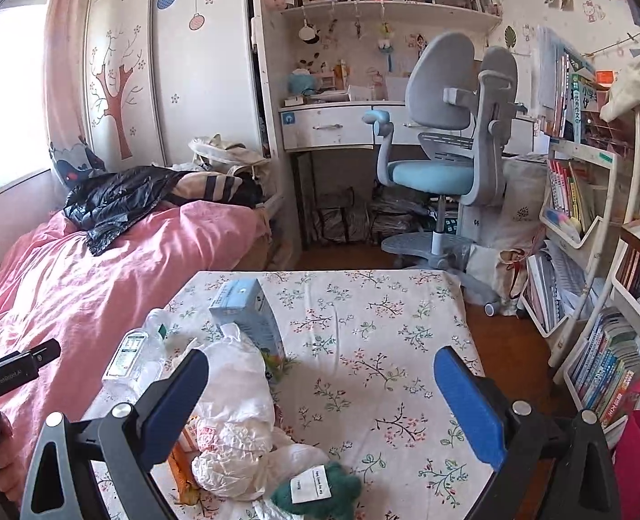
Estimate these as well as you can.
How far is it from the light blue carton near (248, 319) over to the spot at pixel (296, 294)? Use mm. 209 millimeters
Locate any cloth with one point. (388, 333)
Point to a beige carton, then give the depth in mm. There isn't a beige carton in this view.
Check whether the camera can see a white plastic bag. yep
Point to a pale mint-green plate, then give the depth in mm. The camera can't see the pale mint-green plate from here.
